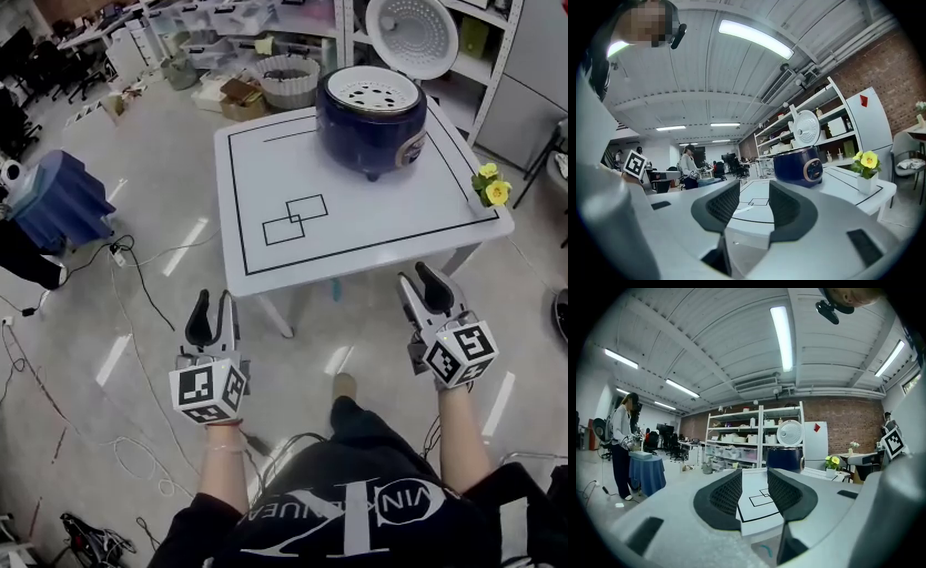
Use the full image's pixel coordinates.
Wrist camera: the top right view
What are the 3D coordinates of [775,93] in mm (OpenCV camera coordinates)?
(611, -1287, 2063)

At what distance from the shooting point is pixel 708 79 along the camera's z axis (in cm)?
154.5

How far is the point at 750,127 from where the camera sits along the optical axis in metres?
5.05

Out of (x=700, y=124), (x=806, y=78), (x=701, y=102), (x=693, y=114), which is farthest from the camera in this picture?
(x=700, y=124)

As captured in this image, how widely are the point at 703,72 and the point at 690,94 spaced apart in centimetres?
70.1

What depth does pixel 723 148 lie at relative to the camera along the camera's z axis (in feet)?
18.22

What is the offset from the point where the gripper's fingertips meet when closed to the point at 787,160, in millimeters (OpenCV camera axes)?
(178, 48, 284)

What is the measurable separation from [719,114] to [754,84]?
184.8 centimetres

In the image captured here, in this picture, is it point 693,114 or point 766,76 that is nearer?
point 766,76

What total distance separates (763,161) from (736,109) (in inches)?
83.67

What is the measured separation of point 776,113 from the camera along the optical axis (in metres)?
3.06

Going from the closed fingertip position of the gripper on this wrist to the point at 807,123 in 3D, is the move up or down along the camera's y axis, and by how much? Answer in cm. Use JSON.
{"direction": "up", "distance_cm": 17.2}

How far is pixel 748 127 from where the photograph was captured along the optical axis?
5.08m

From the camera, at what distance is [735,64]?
133.9 centimetres

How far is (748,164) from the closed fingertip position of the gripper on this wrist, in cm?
408.7

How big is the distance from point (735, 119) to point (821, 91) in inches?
131.75

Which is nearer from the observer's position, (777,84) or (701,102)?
(777,84)

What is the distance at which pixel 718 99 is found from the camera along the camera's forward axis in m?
2.04

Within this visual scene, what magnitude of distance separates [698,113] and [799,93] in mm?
3436

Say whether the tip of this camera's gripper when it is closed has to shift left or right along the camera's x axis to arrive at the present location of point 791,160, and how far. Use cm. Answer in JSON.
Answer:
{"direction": "right", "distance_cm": 19.2}

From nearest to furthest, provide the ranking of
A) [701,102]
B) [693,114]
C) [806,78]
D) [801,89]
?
[806,78], [801,89], [701,102], [693,114]

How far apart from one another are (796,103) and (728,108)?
2280 millimetres

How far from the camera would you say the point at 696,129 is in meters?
3.73

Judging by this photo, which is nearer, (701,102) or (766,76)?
(766,76)

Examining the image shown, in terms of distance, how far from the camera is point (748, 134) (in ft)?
16.85

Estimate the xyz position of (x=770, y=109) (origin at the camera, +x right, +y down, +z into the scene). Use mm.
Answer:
(752, -1319, 3441)

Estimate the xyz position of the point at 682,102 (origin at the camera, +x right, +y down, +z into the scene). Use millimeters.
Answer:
(-2120, -1120, 1903)
